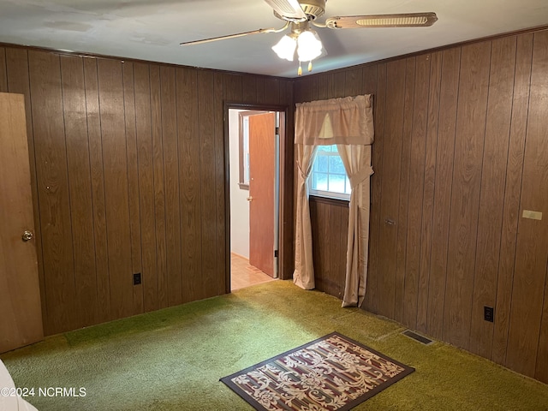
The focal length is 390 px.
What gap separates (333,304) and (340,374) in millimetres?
1224

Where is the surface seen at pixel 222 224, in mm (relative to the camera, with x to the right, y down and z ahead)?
(-534, 198, 4059)

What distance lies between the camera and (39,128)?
3.02 metres

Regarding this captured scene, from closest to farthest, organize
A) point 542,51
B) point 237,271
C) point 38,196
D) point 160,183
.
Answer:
point 542,51, point 38,196, point 160,183, point 237,271

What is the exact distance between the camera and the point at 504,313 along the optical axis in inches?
109

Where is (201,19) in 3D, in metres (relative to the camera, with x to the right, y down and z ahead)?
(-0.42, -1.08, 2.28)

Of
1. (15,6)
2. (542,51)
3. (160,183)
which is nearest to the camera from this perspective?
(15,6)

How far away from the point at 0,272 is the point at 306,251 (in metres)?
2.73

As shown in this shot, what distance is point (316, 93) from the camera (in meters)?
4.08

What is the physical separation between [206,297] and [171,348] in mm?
1010

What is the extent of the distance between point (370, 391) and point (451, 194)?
1.55 m

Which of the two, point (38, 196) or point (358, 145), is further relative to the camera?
point (358, 145)

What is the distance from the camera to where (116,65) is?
329 centimetres

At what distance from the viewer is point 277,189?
454cm

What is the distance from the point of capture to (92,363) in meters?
2.84

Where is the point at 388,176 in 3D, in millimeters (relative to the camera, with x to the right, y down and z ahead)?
(1003, -252, 3457)

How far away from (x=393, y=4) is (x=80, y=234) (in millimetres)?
2854

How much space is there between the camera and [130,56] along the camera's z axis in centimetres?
324

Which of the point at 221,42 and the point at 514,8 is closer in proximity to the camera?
the point at 514,8

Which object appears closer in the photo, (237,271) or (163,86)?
(163,86)

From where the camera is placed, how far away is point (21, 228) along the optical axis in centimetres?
295

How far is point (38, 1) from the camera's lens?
2.00 meters

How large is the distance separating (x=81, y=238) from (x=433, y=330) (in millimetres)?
3007
